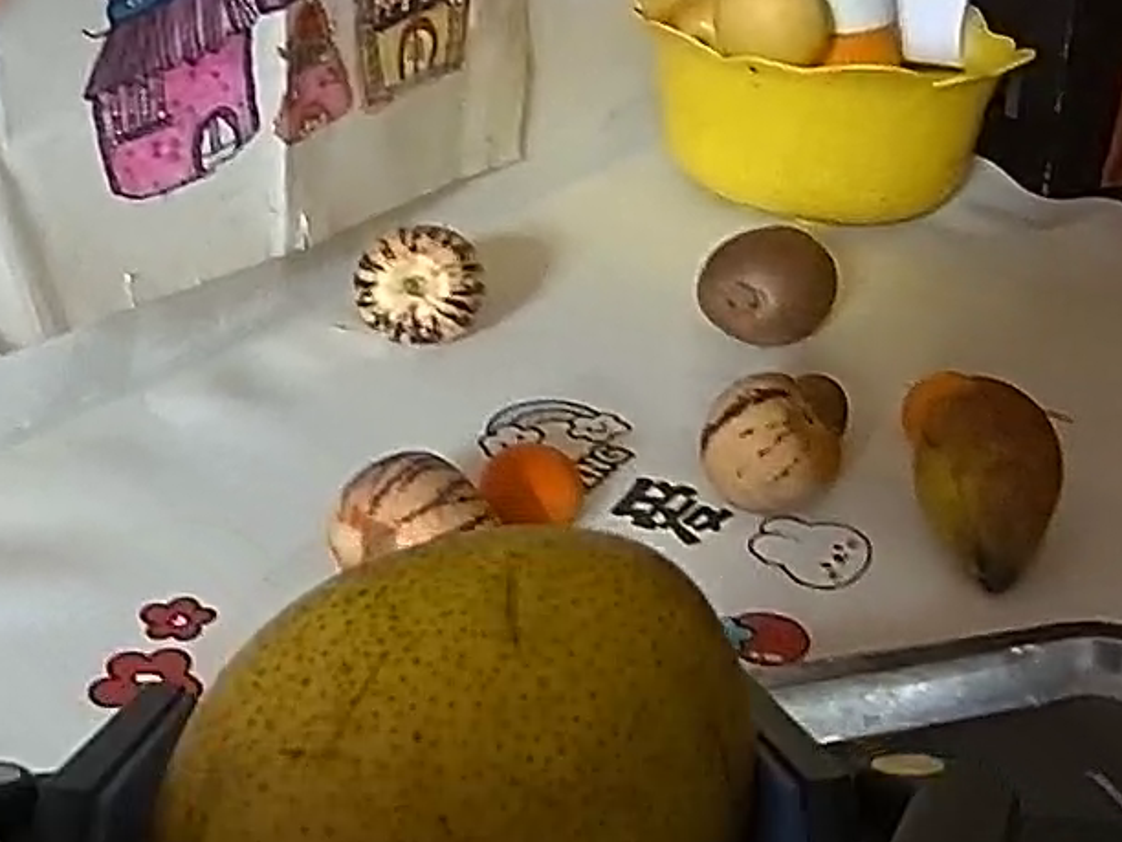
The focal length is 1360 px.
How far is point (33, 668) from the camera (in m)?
0.373
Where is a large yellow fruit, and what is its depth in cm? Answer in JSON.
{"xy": [446, 835], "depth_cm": 10.2}
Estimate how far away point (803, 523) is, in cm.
45.4
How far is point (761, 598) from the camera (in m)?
0.415
